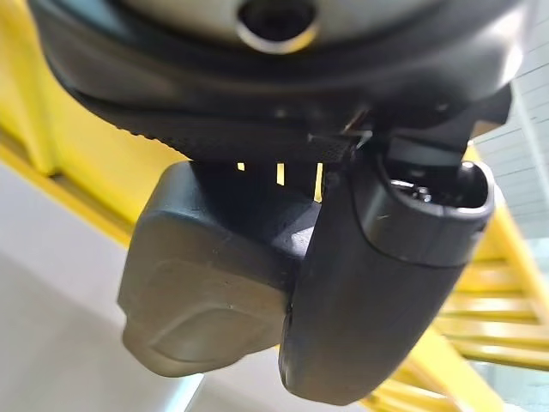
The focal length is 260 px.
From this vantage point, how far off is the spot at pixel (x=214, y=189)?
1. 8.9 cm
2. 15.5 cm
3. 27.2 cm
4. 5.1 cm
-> 1
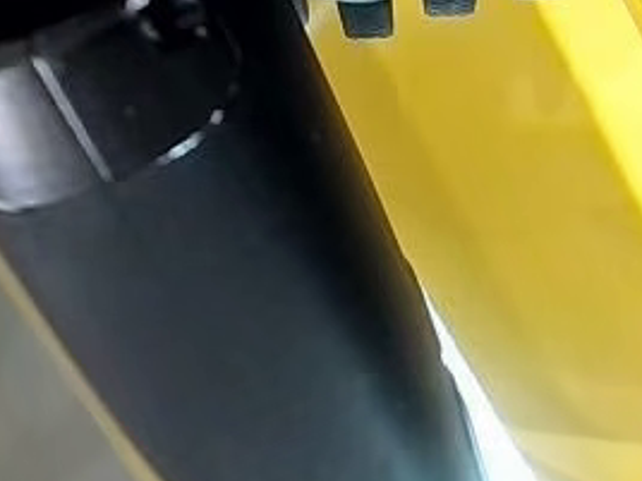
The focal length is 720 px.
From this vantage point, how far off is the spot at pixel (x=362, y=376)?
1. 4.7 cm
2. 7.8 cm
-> 2
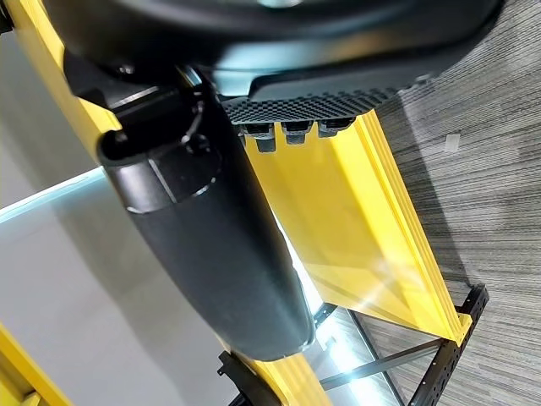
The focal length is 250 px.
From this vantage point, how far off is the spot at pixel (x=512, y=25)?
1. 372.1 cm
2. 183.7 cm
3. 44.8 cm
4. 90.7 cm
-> 3
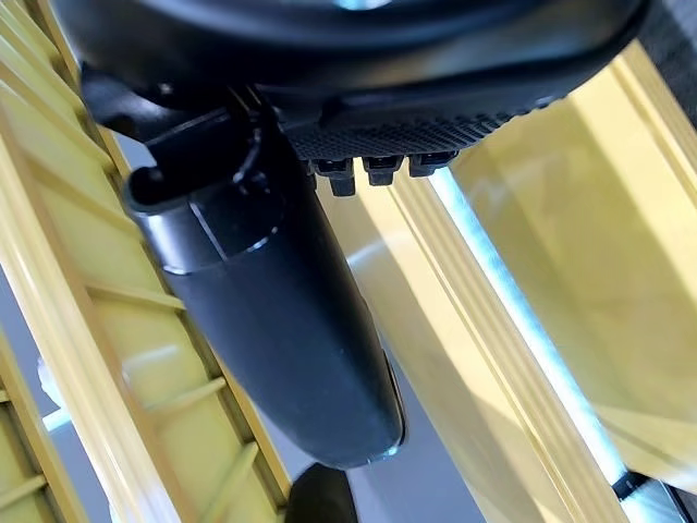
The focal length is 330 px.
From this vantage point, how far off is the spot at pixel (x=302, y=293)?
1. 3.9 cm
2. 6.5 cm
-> 2
